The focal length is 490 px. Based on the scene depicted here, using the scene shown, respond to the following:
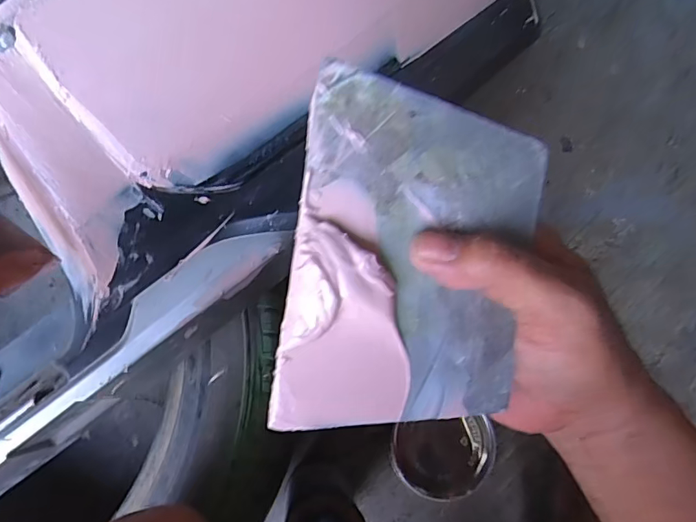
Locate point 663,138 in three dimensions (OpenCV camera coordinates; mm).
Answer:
(618, -240, 949)

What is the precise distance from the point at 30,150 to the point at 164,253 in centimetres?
9.9

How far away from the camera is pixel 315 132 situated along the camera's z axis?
0.189 m

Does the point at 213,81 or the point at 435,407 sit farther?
the point at 213,81

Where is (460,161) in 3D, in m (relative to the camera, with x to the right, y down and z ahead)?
(0.046, -0.041, 0.199)

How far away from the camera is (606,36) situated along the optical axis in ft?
3.224

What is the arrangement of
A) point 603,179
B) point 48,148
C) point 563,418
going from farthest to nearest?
point 603,179 → point 48,148 → point 563,418

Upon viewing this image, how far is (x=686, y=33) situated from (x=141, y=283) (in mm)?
1221

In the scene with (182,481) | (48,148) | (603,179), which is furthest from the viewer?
(603,179)

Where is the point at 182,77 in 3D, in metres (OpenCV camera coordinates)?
(-0.105, -0.116, 0.308)

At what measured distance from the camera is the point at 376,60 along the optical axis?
1.161ft

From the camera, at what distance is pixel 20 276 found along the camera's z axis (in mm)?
290

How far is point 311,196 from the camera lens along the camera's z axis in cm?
19.0

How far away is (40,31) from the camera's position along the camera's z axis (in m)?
0.282

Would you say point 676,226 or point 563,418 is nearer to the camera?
point 563,418

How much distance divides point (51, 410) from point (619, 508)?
0.345 m

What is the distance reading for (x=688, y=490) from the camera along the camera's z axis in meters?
0.207

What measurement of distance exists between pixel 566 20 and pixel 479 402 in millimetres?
1029

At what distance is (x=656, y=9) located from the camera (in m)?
1.055

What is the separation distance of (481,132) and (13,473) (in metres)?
0.420

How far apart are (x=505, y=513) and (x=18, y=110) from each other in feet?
2.439

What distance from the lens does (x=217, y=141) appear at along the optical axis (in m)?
0.328

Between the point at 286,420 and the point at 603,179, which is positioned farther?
the point at 603,179
